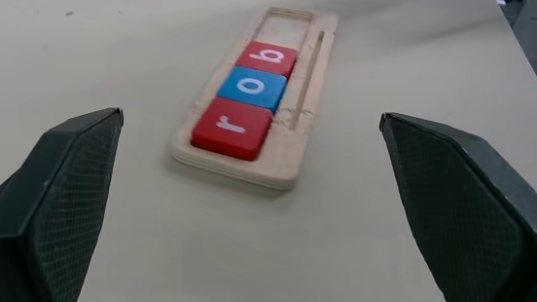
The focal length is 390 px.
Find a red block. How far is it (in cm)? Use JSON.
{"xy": [232, 128], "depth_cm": 19.1}
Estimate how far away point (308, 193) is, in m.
0.178
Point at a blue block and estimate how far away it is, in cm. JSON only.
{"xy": [248, 86], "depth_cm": 22.1}
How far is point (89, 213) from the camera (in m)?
0.079
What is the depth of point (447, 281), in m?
0.073
